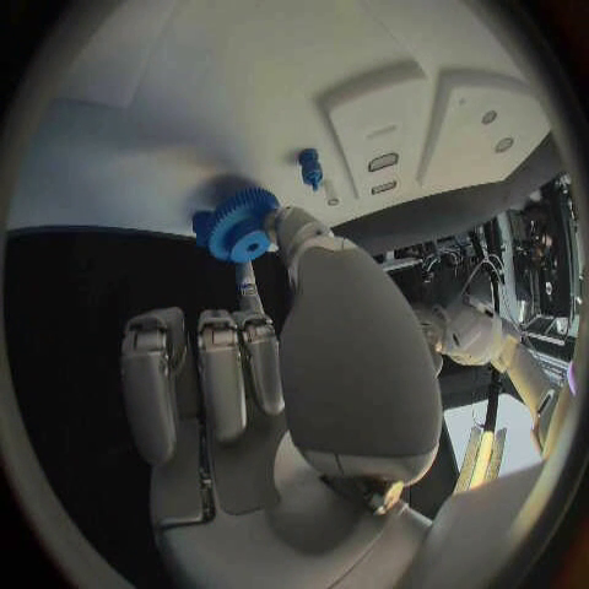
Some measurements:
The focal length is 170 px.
Check which of the spot at column 358, row 122 and the spot at column 417, row 260 is farther from the camera. Answer: The spot at column 417, row 260.
Tell which is farther away: the spot at column 185, row 153 or the spot at column 293, row 176. Answer: The spot at column 293, row 176.
Tell me the distance from the viewpoint to the spot at column 178, row 165. Answer: Around 7.3 centimeters.
Determine the distance from the spot at column 178, row 165 to the spot at column 293, row 176. Answer: Around 8.1 centimeters.
How far is the spot at column 184, row 206 from me, looking through this camera? Answer: Around 11.1 centimeters.
I'm wondering how far the spot at column 417, row 260 is from the spot at column 185, row 153. Answer: Around 161.8 centimeters.
distance camera the spot at column 361, row 185 Answer: Around 12.5 centimeters.
